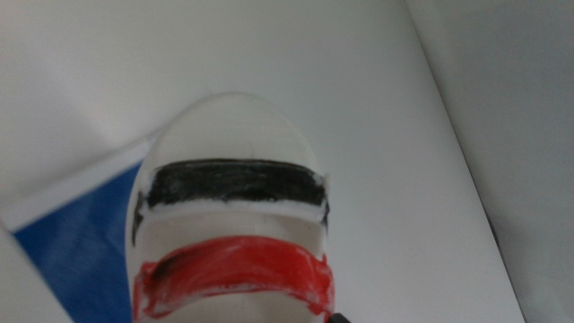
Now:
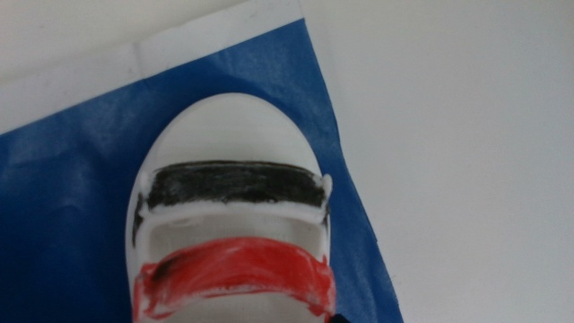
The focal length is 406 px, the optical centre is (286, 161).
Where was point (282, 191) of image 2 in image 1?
moved
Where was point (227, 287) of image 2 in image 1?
moved
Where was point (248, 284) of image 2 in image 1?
moved
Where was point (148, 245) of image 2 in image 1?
moved
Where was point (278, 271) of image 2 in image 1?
moved
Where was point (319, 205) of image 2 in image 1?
on the gripper
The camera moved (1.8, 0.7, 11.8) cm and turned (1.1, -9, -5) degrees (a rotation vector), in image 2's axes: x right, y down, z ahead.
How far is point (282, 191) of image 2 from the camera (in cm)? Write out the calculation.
Match in image 1: it moved, so can't triangulate
Depth by eye ≈ 12.5 cm
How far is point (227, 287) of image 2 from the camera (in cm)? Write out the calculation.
Match in image 1: it moved, so can't triangulate
Depth by eye ≈ 11.3 cm
